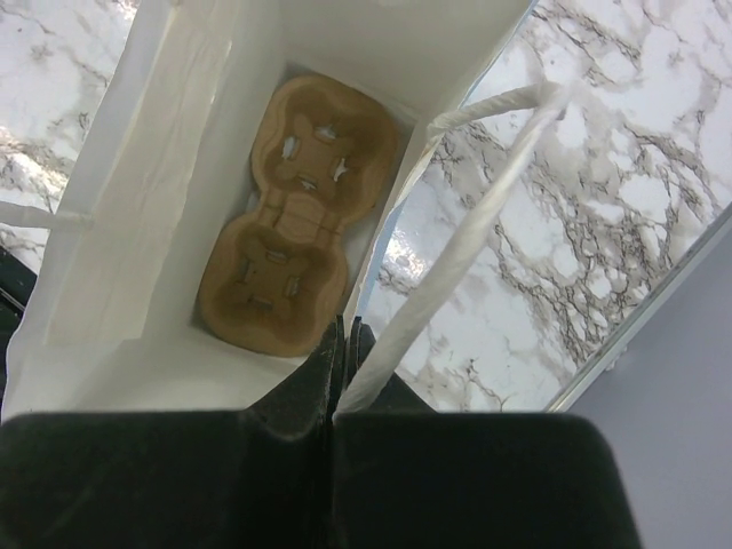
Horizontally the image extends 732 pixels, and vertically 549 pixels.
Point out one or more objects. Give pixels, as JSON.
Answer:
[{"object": "white handle", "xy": [480, 217]}, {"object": "brown cardboard carrier", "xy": [297, 217]}]

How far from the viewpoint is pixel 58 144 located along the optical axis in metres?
0.370

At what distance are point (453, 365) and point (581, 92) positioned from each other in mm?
284

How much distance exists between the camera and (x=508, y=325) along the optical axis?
0.428m

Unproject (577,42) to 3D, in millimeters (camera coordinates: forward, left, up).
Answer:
(413, -194, 218)

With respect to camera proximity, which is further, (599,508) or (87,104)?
(87,104)

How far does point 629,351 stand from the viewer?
44.8 cm

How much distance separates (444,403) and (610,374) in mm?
175

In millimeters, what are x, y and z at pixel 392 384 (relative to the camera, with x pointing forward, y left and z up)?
(94, -5, -23)

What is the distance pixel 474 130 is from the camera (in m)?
0.409

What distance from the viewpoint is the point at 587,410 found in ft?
1.451

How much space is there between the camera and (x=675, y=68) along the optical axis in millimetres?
426

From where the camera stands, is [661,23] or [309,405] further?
[661,23]

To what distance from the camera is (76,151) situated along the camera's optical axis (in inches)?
14.64

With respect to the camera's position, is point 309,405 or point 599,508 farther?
point 309,405

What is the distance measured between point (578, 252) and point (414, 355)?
0.610 ft

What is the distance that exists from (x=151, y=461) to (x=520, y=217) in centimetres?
42.5

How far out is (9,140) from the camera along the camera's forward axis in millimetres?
366
